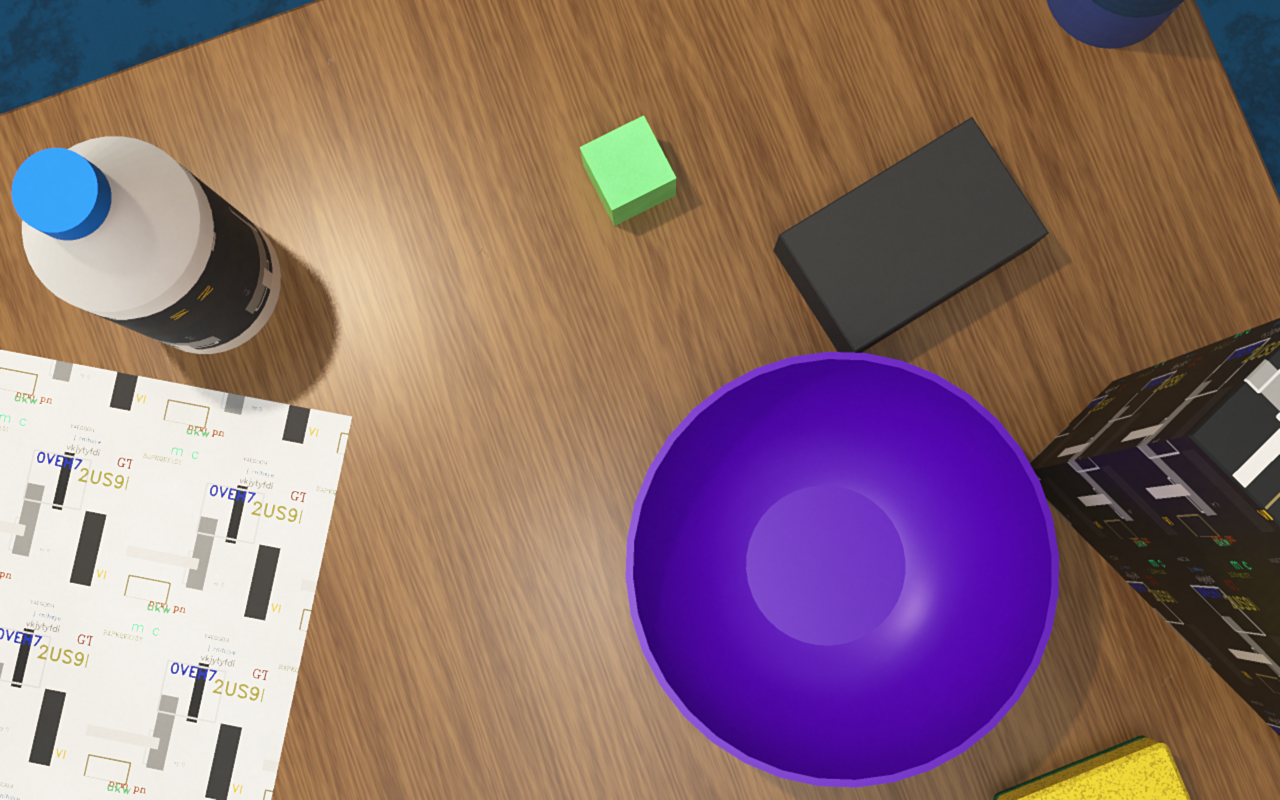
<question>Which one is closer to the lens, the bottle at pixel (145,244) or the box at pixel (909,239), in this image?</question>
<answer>Closer: the bottle</answer>
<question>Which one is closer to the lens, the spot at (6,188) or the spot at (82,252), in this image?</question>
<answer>Closer: the spot at (82,252)</answer>
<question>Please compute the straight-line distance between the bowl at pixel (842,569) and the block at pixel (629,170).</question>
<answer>Somewhere around 20.1 cm.</answer>
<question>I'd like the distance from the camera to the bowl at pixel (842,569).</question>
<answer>Somewhere near 65.8 cm.</answer>
